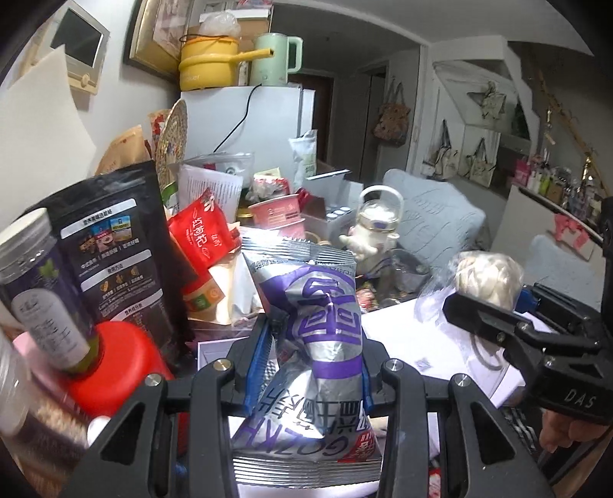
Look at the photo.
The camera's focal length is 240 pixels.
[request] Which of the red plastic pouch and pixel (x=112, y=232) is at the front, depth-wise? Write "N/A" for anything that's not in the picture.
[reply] pixel (x=112, y=232)
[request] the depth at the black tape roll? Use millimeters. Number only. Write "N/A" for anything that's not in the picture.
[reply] N/A
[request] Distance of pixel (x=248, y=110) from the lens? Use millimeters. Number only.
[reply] 717
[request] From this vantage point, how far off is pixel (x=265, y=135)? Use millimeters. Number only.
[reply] 787
